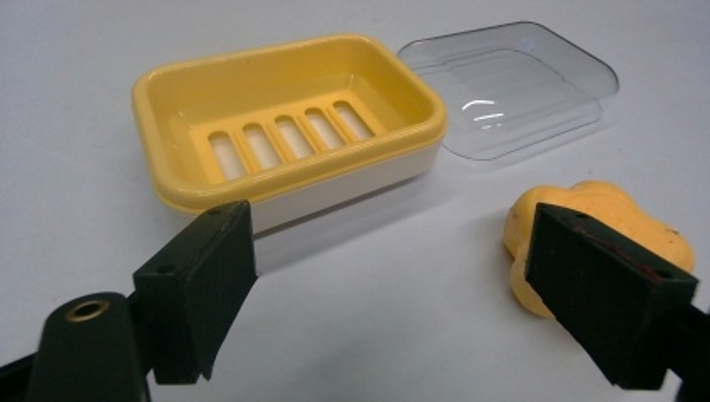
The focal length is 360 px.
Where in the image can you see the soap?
[612, 218]

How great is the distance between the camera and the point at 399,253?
158mm

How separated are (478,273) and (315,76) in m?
0.14

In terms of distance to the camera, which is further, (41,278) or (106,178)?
(106,178)

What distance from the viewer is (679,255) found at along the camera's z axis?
129mm

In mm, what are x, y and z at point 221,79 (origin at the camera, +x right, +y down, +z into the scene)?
(-67, -62, 183)

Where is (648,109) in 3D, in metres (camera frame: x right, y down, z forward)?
(0.202, -0.063, 0.248)

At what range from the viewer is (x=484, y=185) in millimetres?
189

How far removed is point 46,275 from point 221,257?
0.11 m

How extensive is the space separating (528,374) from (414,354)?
0.137 feet

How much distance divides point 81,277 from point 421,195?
149 mm

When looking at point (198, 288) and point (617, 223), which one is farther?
point (617, 223)

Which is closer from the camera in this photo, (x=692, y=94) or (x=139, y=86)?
(x=139, y=86)

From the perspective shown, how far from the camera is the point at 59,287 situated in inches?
5.38

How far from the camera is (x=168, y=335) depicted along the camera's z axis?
0.07 meters

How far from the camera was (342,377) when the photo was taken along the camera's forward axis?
0.12 metres

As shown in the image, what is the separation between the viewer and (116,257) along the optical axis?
146mm

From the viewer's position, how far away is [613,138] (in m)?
0.23

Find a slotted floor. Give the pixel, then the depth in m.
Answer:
(285, 139), 0.191 m
